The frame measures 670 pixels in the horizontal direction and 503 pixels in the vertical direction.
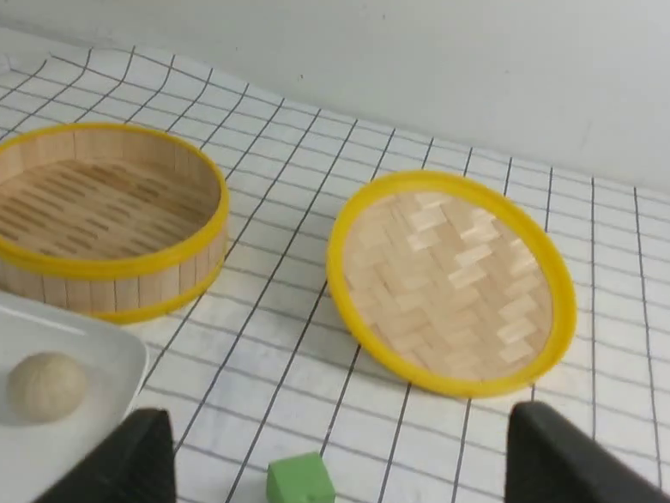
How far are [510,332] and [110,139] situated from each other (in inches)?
16.52

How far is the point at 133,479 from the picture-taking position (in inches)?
3.70

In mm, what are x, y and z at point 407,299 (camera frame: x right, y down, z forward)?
(62, 40, 661)

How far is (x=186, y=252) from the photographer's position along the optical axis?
621mm

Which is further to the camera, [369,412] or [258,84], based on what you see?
[258,84]

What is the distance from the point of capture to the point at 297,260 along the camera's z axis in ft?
2.368

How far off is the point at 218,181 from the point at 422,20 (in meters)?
0.325

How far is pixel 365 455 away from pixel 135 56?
660 mm

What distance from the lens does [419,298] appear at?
2.188 ft

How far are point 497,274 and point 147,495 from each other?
2.059ft

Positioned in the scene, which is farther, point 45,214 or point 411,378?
point 45,214

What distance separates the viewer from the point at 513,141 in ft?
3.025

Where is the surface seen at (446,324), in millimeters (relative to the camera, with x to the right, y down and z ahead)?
(94, 61, 661)

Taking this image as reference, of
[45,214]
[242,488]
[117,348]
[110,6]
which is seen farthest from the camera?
[110,6]

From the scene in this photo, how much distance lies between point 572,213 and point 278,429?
446 mm

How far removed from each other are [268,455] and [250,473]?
0.065 feet

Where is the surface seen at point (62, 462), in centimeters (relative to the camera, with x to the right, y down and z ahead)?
(-18.1, 14.0, 51.1)

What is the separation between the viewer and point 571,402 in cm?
62.6

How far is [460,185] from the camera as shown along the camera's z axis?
0.724m

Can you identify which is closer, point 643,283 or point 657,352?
point 657,352

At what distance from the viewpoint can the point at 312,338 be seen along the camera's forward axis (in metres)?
0.645

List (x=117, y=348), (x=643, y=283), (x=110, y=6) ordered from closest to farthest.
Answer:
1. (x=117, y=348)
2. (x=643, y=283)
3. (x=110, y=6)

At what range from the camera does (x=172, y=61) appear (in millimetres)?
998
